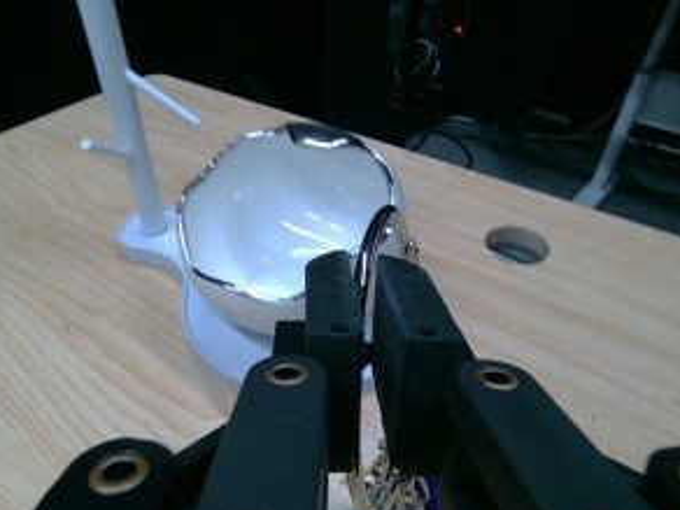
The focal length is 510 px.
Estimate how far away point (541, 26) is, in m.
1.348
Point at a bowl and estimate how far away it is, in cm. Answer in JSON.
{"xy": [278, 206], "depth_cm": 32.7}
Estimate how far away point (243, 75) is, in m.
1.548
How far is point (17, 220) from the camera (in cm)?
44.6
